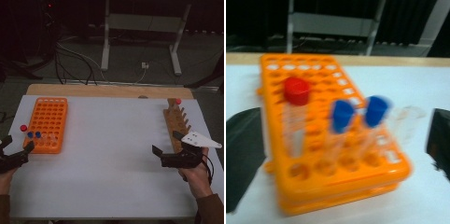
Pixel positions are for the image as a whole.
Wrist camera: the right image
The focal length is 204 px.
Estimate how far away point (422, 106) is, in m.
0.37
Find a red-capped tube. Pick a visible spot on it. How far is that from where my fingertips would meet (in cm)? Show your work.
Where the fingertips would meet: at (344, 126), depth ≈ 11.4 cm
Red-capped tube: at (296, 91), depth ≈ 13.1 cm
Ahead = object depth - fingertip depth = 13.1 - 11.4 = 1.7 cm
Right of the fingertips ≈ -2.9 cm
Down from the fingertips ≈ -2.1 cm
Distance = √(ahead² + right² + down²) = √(1.7² + (-2.9)² + (-2.1)²) = 4.0 cm
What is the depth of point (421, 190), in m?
0.23
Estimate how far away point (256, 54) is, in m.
0.46
